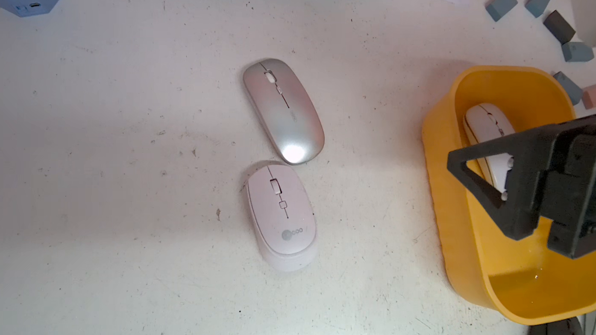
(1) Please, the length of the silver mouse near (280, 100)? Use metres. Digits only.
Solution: 0.111
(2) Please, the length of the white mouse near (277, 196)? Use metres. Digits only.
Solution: 0.099
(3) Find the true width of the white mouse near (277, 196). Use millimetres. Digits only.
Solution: 57
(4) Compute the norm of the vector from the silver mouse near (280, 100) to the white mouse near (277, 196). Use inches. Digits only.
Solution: 3.9
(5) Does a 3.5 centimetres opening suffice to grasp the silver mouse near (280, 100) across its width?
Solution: no
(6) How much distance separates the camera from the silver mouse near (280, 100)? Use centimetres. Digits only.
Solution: 30.0
